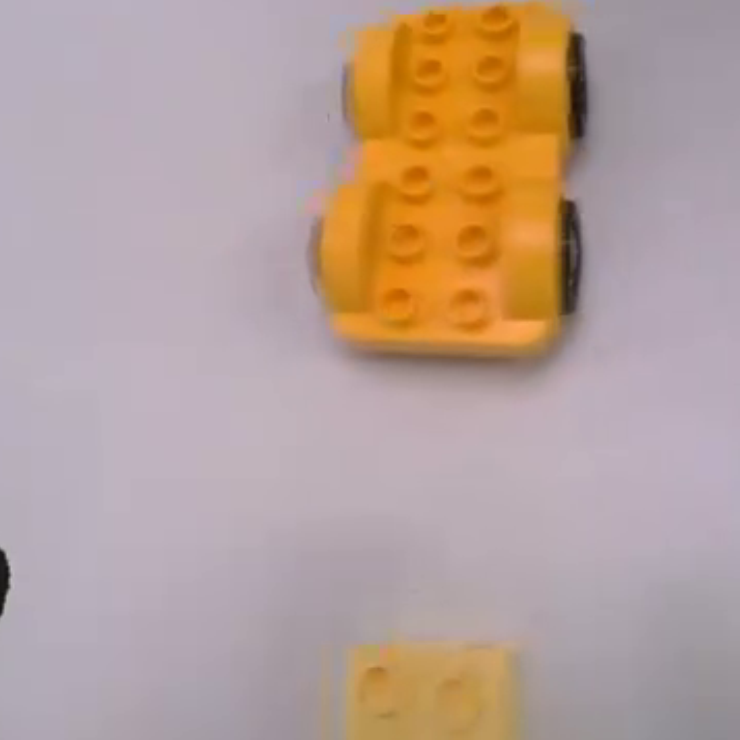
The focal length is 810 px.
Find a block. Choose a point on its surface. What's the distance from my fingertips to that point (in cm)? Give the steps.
Where the fingertips would meet: pixel (384, 548), depth ~ 9.5 cm
Block: pixel (430, 697), depth ~ 15.2 cm
Ahead = object depth - fingertip depth = 15.2 - 9.5 = 5.7 cm
Right of the fingertips ~ 0.9 cm
Down from the fingertips ~ 4.9 cm
Straight-line distance = sqrt(ahead**2 + right**2 + down**2) = sqrt(5.7**2 + 0.9**2 + 4.9**2) = 7.6 cm
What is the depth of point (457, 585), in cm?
17.8
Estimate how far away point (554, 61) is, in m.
0.190
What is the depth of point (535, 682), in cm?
16.6
